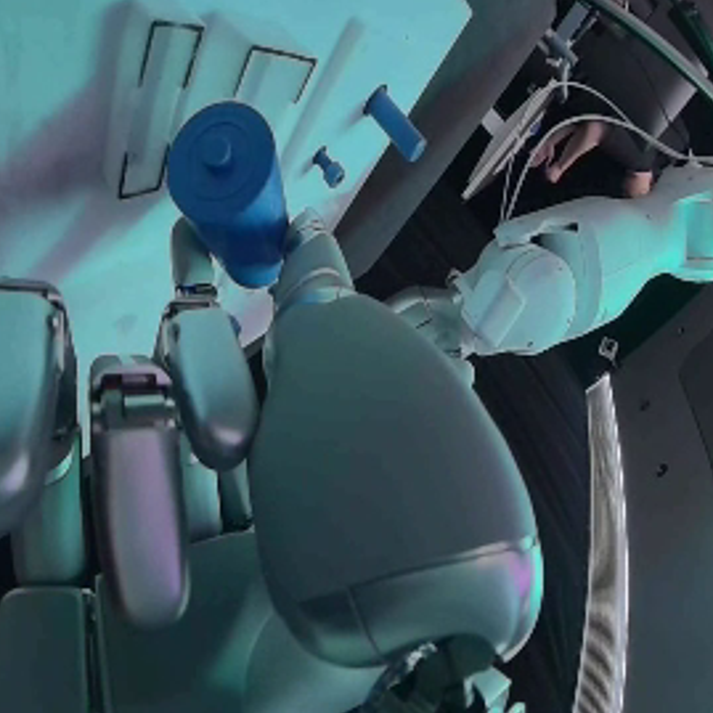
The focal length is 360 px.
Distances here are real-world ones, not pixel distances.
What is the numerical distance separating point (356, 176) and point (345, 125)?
98 millimetres

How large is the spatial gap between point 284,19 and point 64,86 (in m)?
0.09

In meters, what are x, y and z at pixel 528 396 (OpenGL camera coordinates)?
(0.949, -0.183, -1.883)

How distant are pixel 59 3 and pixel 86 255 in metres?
0.09

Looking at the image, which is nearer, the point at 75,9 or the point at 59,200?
the point at 75,9

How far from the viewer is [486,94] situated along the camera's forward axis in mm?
484

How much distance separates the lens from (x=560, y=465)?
1808mm

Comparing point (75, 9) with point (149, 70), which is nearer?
point (75, 9)

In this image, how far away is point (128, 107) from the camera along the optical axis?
8.4 cm

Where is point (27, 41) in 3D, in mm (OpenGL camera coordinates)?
(-79, 64, -48)

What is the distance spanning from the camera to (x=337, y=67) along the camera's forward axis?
6.56 inches

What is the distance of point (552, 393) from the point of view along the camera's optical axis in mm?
2065

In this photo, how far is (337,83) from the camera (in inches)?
6.97

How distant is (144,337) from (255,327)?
0.666ft

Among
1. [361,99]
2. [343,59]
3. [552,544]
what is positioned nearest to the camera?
[343,59]

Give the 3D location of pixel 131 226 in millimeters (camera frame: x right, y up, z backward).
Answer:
(-99, 46, -132)

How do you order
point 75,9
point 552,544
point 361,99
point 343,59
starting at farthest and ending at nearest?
point 552,544 > point 361,99 > point 343,59 > point 75,9

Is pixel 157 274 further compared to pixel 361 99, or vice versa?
pixel 361 99

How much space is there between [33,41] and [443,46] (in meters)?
0.29

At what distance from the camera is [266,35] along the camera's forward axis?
104 mm

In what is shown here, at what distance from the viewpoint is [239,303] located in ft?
1.02

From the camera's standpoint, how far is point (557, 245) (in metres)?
0.33

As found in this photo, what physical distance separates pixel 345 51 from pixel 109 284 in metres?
0.16
